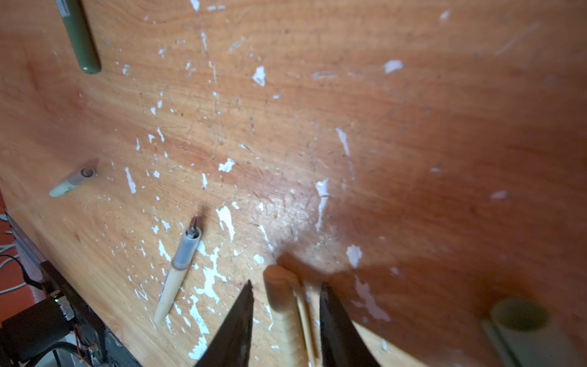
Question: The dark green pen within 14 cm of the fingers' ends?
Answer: no

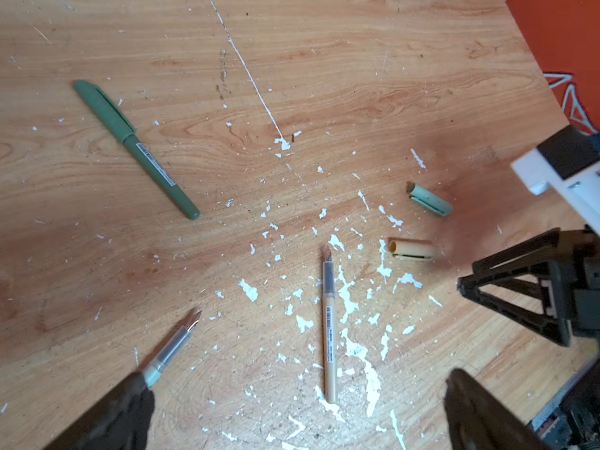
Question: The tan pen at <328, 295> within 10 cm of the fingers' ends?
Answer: no

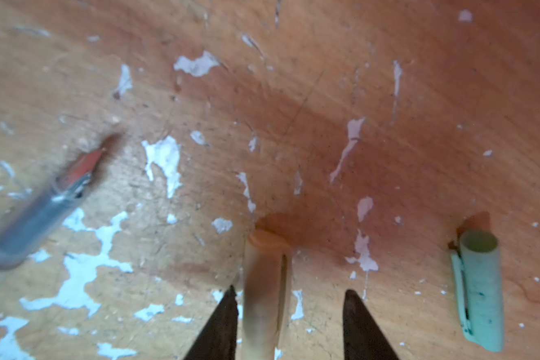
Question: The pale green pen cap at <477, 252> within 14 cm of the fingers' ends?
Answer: yes

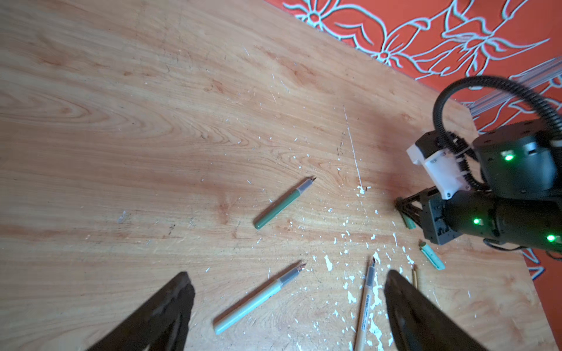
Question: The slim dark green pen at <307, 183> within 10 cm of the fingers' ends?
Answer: no

